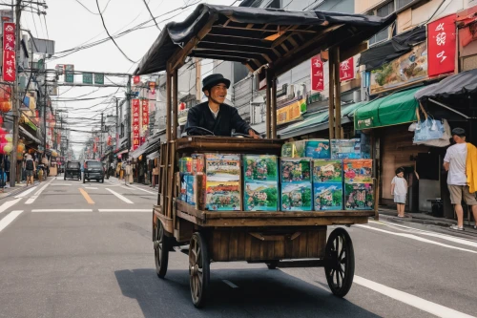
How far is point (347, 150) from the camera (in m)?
4.957
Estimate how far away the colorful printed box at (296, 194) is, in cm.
457.8
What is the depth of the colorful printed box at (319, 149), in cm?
490.6
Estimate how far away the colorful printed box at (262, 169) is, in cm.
454.3
